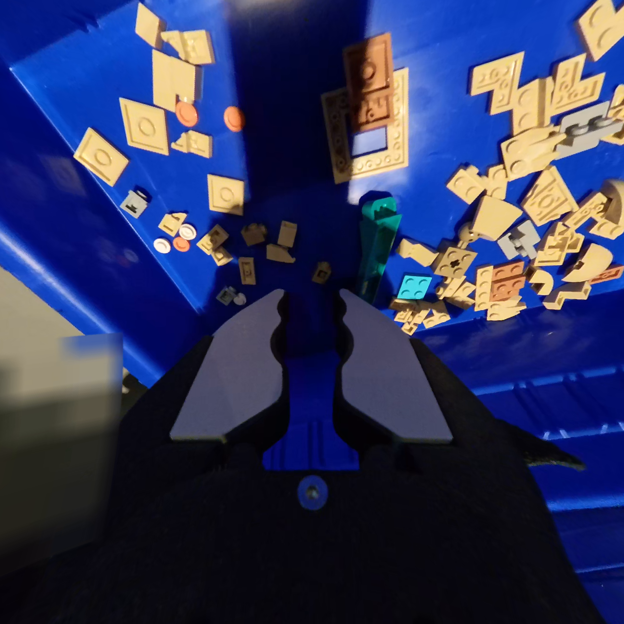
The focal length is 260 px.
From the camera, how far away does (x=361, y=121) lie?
100mm

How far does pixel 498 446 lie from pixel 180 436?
0.075m

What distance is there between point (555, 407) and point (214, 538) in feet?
0.527

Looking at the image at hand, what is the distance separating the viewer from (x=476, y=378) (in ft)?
0.486

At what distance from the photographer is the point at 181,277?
0.507 ft

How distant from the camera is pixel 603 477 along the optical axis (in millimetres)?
108

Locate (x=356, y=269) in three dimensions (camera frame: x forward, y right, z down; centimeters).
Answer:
(15.0, 2.5, -2.4)

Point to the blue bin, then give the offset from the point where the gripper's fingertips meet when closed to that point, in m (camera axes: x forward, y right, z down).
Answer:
(506,398), offset (-0.006, 0.103, 0.055)

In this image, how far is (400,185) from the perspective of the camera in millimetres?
122

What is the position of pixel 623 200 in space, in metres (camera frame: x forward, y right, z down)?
(0.115, 0.137, -0.049)

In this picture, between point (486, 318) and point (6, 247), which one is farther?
point (486, 318)

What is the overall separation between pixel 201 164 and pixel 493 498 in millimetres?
149

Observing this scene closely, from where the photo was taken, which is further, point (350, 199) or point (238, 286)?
point (238, 286)

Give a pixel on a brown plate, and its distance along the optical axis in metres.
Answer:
[368,71], 0.092 metres

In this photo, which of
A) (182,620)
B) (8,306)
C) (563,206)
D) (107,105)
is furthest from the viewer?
(8,306)

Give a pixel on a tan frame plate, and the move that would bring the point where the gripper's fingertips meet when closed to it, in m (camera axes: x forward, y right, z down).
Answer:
[368, 165], offset (-0.030, 0.025, -0.054)

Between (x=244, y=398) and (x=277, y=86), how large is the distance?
11.3cm

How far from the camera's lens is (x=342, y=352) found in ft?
0.347

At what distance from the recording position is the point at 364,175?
0.378ft

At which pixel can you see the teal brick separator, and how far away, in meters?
(376, 250), 0.131 meters

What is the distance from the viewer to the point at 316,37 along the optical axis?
0.091 m
